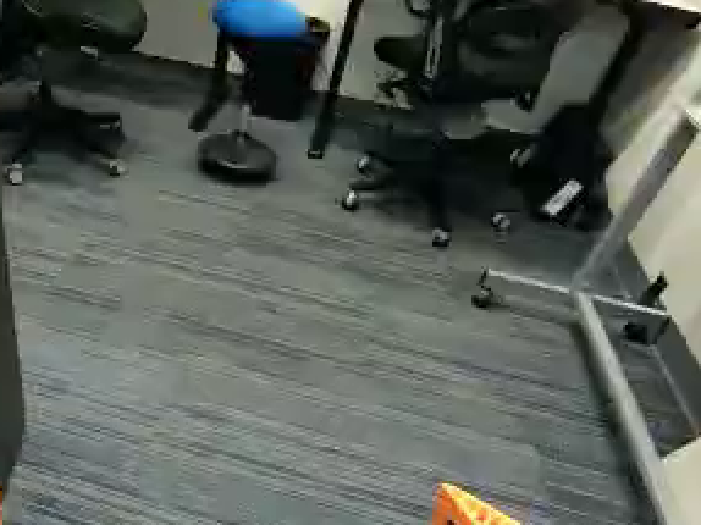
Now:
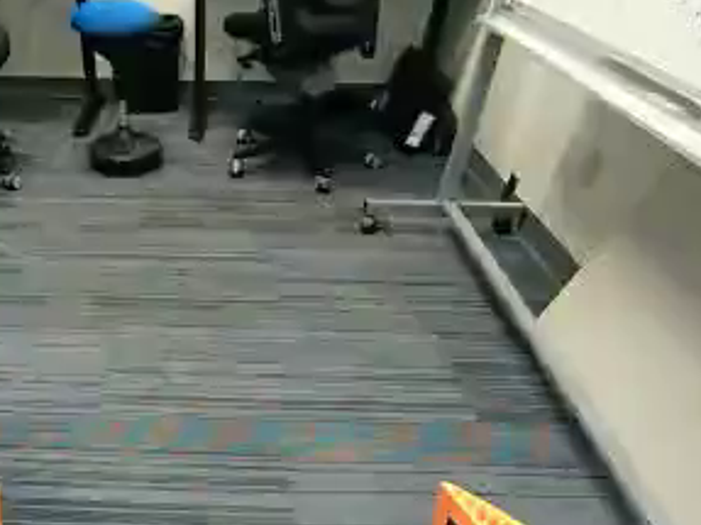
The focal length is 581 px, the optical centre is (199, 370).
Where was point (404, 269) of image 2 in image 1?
[513, 359]
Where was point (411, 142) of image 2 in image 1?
[549, 209]
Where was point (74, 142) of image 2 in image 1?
[188, 136]
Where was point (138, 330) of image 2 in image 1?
[208, 365]
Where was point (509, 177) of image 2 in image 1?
[656, 278]
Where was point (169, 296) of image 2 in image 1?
[250, 333]
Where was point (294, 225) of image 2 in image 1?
[400, 279]
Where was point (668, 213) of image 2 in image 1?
out of view
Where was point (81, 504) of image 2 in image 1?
out of view
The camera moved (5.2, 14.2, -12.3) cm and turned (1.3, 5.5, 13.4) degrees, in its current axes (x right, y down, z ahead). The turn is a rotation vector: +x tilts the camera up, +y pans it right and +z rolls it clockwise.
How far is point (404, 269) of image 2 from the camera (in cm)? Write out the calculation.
Match in image 1: (513, 359)
Lens distortion: small
Without the rotation = (513, 359) rotated by (-1.3, -5.5, -13.4) degrees = (435, 309)
Parallax in y = 309 - 269 = 40 px
Pixels from centre = 309 - 370 = -61 px
Depth = (focal length * move down - pixels from centre * move ahead) / parallax = (581 * 14.2 - (-61) * (-12.3)) / 40 = (8250.2 - 750.3) / 40 = 7499.9 / 40 = 187.5 cm
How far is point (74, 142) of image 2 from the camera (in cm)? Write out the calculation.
Match in image 1: (188, 136)
Lens distortion: small
Without the rotation = (188, 136) rotated by (-1.3, -5.5, -13.4) degrees = (80, 164)
Parallax in y = 164 - 142 = 22 px
Pixels from centre = 164 - 370 = -206 px
Depth = (focal length * move down - pixels from centre * move ahead) / parallax = (581 * 14.2 - (-206) * (-12.3)) / 22 = (8250.2 - 2533.8) / 22 = 5716.4 / 22 = 259.8 cm
